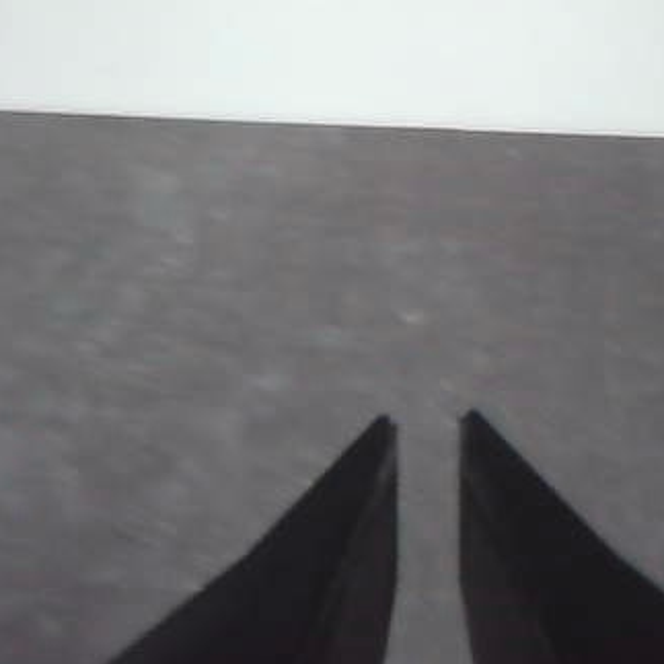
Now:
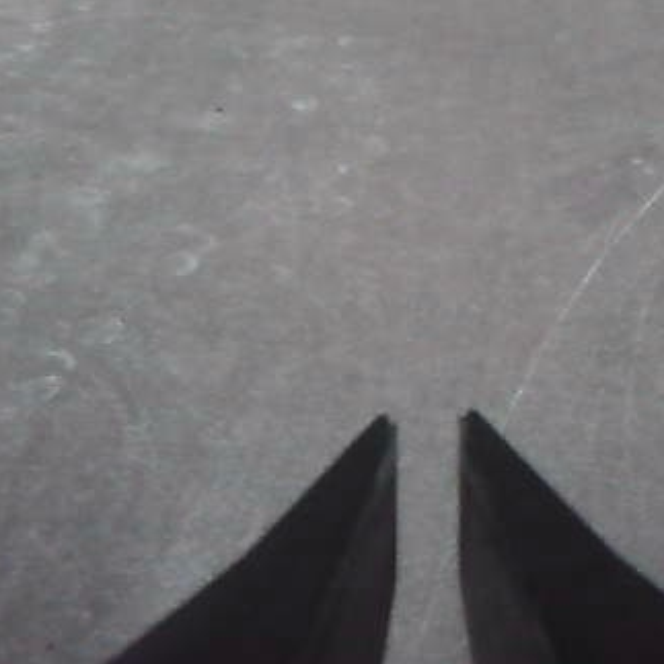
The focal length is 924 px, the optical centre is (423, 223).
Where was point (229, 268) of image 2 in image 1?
hidden
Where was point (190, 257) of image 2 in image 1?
hidden
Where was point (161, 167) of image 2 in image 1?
[286, 386]
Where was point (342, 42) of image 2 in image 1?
[447, 246]
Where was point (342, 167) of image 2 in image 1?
[446, 385]
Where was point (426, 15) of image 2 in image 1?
[525, 214]
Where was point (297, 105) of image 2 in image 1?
[406, 318]
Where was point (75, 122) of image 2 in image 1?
[213, 339]
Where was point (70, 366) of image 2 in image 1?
hidden
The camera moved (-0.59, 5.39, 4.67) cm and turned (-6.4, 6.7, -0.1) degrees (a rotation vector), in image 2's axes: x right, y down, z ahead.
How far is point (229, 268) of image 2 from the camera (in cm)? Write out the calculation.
In image 1: hidden, so can't triangulate
Depth ≈ 34.7 cm
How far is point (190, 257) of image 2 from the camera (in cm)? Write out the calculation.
In image 1: hidden, so can't triangulate
Depth ≈ 35.0 cm
